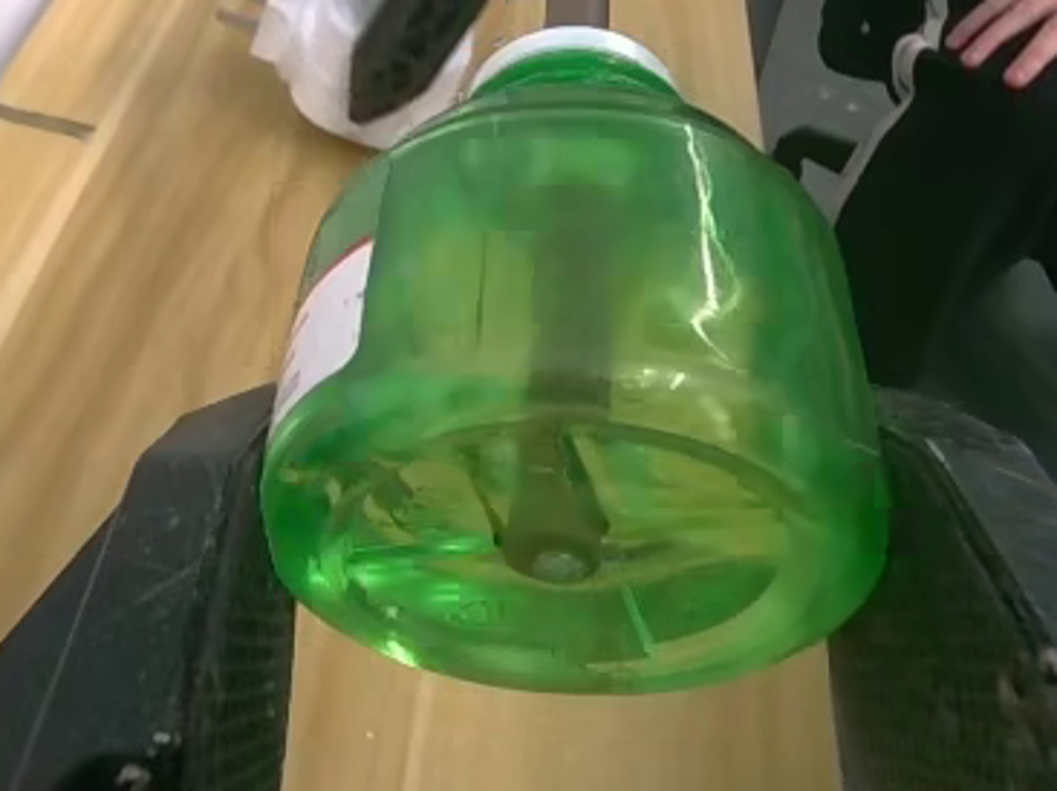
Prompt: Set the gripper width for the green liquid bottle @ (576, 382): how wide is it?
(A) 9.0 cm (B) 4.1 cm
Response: (B) 4.1 cm

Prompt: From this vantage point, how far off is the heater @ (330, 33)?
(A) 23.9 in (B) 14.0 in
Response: (B) 14.0 in

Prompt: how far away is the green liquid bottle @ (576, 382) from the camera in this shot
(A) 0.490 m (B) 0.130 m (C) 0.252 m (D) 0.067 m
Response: (D) 0.067 m

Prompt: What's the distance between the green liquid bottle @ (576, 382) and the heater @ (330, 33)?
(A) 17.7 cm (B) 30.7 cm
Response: (B) 30.7 cm

